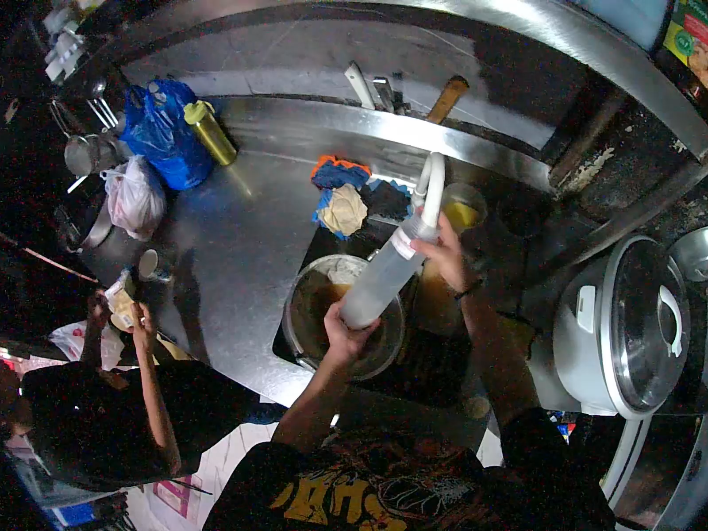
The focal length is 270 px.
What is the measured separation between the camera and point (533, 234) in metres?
0.544

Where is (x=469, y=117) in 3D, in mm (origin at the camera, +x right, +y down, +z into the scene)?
(243, -317, 479)

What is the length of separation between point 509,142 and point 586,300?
37.8 centimetres

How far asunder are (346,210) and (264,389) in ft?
1.618

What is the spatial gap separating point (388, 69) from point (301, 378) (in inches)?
27.03

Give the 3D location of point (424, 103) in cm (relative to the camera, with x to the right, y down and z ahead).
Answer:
(14.5, -34.2, 48.7)

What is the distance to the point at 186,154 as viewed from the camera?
636mm

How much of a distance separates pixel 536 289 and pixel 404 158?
46.3 cm

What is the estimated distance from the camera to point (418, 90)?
0.462m

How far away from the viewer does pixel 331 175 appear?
2.332ft

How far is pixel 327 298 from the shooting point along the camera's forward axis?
0.702m

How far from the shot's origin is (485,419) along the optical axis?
1.832 ft

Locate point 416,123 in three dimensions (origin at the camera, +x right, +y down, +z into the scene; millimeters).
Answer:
(135, -317, 534)

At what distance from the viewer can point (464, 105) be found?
466 millimetres

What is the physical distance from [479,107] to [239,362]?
800mm

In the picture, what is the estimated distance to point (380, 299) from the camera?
1.698 feet

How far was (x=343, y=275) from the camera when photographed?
681 millimetres
